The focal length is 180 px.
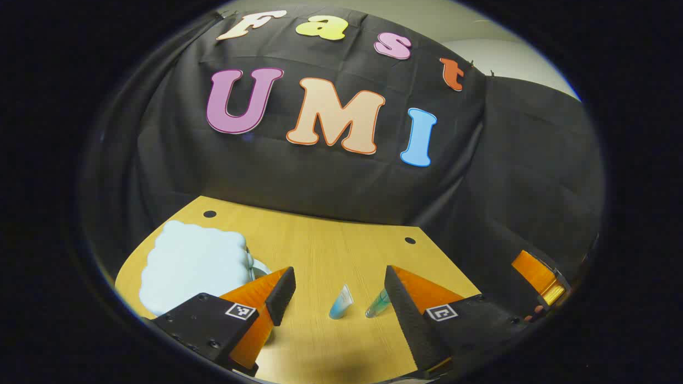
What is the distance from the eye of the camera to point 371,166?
0.699 meters

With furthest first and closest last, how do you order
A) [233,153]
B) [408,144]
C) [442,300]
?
[408,144]
[233,153]
[442,300]

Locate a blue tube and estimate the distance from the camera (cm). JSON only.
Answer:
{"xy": [342, 303], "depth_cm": 25.4}

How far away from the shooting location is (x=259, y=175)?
0.641 meters

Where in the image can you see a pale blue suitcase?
[194, 266]

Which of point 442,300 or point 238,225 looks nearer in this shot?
point 442,300

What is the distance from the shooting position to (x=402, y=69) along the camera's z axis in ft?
1.766

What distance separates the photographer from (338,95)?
0.555 metres

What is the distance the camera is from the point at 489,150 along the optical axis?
63.1 cm

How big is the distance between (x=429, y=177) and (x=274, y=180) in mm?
686

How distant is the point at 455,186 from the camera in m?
0.802

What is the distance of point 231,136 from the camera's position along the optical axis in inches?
21.54

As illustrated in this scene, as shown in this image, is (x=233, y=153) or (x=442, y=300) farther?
(x=233, y=153)

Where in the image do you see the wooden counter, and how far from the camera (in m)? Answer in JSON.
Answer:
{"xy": [320, 240], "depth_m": 0.584}

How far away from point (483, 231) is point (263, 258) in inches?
35.42

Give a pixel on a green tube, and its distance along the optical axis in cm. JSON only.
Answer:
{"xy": [378, 304], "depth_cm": 27.7}

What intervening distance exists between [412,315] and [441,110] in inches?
34.14

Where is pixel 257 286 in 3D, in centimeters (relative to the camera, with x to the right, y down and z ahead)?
(-6.0, 7.6, 9.8)

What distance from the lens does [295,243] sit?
1.753ft

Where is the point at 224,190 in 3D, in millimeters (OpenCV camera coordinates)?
(-504, -12, 642)

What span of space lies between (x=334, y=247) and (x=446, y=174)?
0.674m
